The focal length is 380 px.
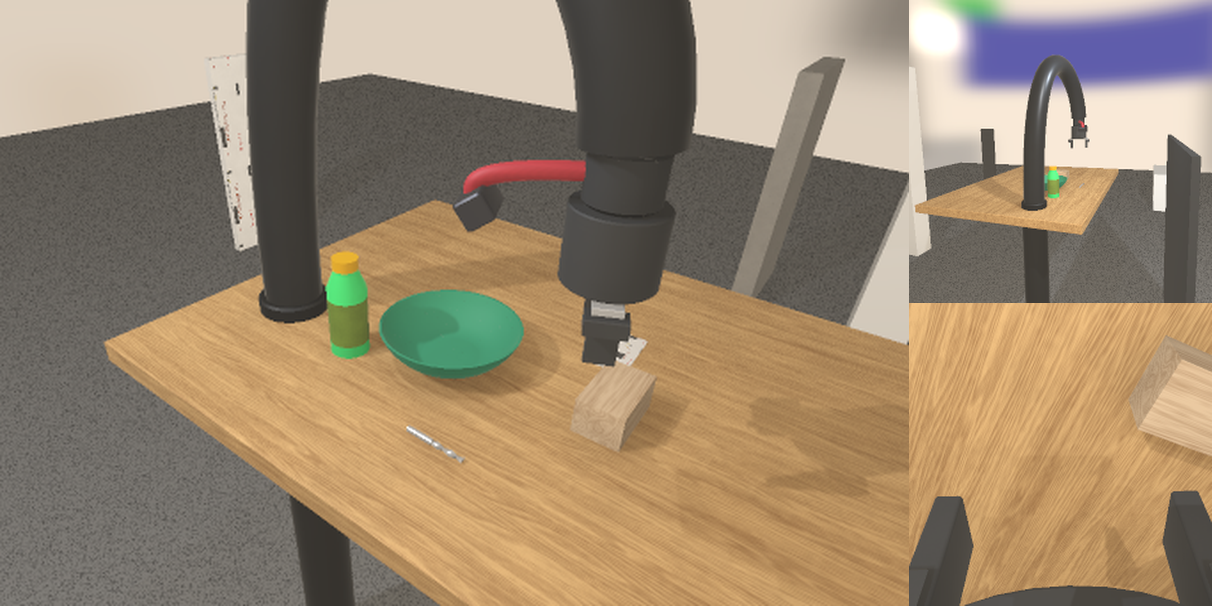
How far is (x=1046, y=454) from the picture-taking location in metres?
0.31

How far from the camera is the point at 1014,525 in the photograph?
1.171ft

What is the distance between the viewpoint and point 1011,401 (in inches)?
10.98

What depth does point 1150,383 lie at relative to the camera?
0.814 ft

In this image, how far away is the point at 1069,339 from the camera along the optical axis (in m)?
0.25

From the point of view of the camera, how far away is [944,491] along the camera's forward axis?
33.2 cm

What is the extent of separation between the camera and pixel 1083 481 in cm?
32.5

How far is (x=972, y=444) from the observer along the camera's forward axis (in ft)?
0.99
